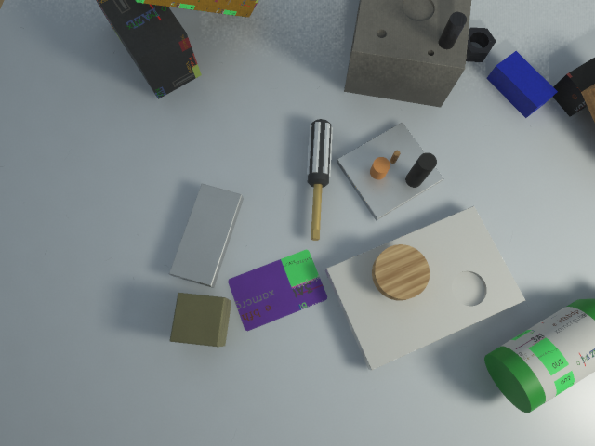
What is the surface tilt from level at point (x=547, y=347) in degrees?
30
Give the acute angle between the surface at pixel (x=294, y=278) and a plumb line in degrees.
90
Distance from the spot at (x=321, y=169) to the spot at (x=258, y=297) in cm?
14.1
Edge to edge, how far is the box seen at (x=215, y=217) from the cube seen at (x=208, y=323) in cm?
1.1
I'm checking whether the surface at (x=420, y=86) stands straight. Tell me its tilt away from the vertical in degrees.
0
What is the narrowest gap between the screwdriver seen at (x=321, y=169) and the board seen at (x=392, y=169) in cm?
0.7
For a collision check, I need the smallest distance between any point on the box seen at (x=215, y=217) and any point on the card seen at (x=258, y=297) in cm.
1.1
